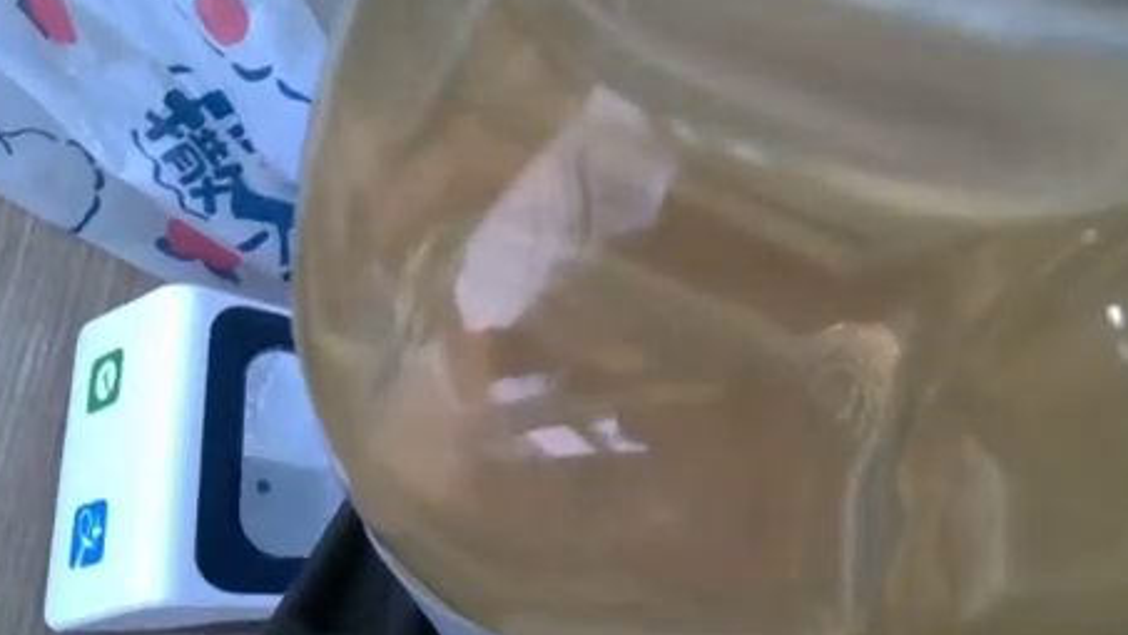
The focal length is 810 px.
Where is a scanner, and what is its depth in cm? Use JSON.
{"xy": [155, 489], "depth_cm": 20.7}
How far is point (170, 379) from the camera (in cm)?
21.8
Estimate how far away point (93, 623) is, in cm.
21.0
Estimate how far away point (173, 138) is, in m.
0.246
